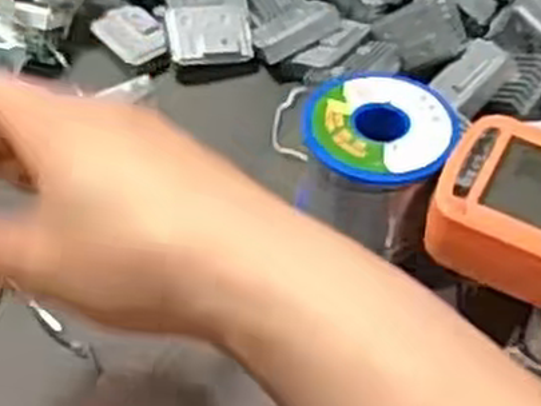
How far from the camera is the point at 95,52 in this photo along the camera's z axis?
1.788ft

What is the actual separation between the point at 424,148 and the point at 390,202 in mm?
38

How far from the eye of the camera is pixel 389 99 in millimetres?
445

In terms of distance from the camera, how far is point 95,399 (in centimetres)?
40.9

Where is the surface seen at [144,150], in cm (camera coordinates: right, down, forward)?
(-3.3, -1.4, 26.3)

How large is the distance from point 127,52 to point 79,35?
34 millimetres

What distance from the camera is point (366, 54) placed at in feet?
1.732

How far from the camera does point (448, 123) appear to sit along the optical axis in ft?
1.438

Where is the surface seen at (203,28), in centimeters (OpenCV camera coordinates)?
(-3.6, -9.3, 53.4)

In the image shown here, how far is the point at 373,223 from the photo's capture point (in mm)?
463

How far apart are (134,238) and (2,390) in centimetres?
19.2

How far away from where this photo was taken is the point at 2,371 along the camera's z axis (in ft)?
1.361

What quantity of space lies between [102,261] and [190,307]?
0.027 m

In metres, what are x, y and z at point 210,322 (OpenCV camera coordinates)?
(-0.014, 0.028, 0.237)

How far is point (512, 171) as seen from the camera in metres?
0.410

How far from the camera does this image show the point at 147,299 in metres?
0.244
